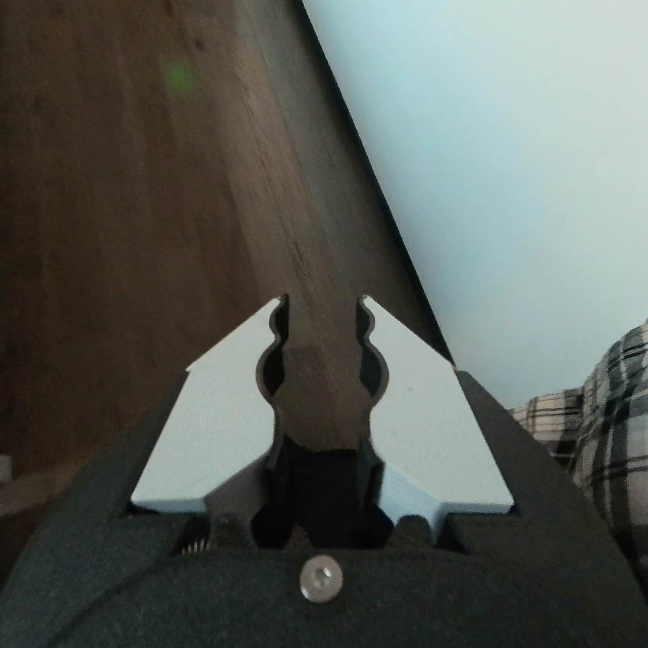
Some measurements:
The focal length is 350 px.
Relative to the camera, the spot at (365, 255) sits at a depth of 1485 millimetres.
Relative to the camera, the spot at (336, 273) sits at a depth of 1410 millimetres.
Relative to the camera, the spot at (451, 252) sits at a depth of 1244 millimetres.
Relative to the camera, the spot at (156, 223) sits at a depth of 1294 millimetres.
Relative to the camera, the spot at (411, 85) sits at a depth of 1287 millimetres.
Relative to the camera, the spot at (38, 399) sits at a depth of 976 millimetres.
